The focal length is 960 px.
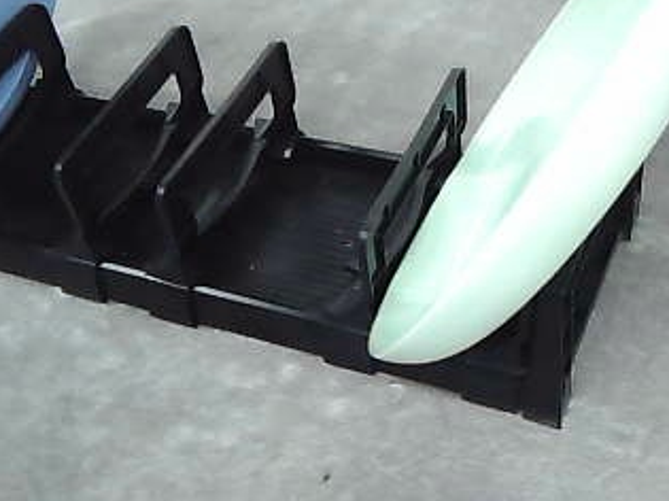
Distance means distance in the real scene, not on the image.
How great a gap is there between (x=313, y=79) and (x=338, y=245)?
132 mm

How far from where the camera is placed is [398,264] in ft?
1.346

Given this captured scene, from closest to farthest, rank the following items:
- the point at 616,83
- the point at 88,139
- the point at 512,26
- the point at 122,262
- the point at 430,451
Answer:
the point at 616,83 → the point at 430,451 → the point at 88,139 → the point at 122,262 → the point at 512,26

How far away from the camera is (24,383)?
424 millimetres

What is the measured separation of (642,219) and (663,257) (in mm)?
25

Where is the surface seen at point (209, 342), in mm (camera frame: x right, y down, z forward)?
(-55, 41, 424)

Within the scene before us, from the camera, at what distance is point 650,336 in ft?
1.273

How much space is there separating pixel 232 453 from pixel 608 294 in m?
0.173

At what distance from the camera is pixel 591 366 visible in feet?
1.256

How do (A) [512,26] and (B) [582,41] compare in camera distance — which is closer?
(B) [582,41]

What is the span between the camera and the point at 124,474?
0.383m

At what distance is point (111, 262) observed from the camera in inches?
17.35

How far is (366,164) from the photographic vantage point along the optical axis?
477mm

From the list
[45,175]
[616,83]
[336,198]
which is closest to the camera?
[616,83]

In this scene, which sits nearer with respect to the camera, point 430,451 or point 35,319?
point 430,451

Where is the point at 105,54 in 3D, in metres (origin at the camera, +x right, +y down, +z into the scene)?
(-0.134, -0.114, 0.592)

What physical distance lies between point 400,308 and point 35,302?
0.183 m

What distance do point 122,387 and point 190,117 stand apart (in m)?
0.151

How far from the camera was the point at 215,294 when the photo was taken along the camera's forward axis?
1.361 feet

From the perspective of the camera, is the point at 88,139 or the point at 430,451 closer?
the point at 430,451

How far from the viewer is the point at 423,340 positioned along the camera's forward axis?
300 millimetres

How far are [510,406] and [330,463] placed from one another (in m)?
0.075

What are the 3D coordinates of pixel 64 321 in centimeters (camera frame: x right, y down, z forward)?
(-12.3, 3.3, 44.7)
